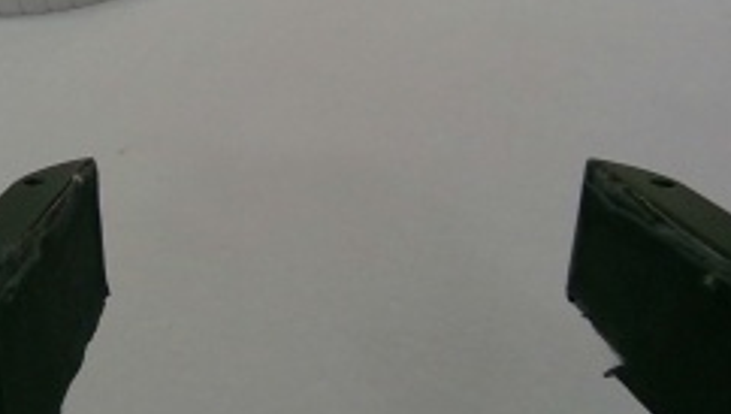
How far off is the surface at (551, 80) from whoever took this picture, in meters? 0.231 meters
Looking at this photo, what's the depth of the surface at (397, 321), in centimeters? 17.3 centimeters
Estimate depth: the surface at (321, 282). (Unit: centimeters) 17.8 centimeters
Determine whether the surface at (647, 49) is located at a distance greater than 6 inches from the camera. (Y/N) Y
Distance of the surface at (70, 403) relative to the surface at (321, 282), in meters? 0.069 meters
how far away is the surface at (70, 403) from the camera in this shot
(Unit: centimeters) 15.3 centimeters
